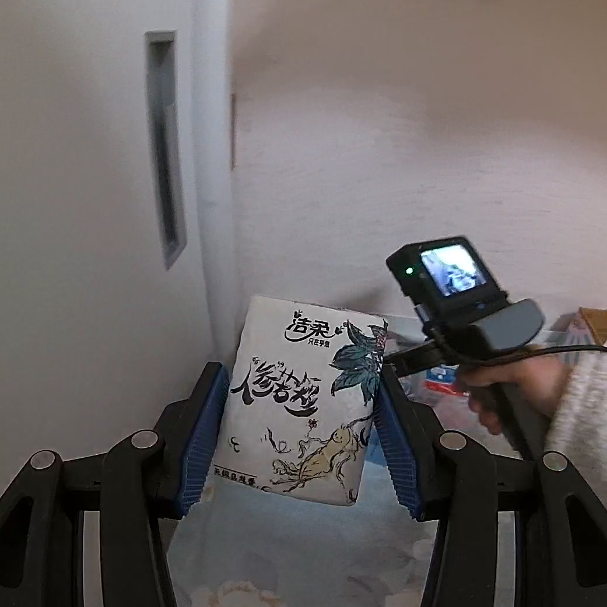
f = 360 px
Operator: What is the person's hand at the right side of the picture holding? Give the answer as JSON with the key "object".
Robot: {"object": "black handheld device with a small lit screen"}
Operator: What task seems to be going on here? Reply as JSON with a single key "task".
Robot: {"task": "holding up a tissue pack with a gripper"}
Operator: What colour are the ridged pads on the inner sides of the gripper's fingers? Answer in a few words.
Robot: Dark blue
Operator: Edge to edge, how wide is the tissue pack at (300,403)?
Robot: about 1.7 inches
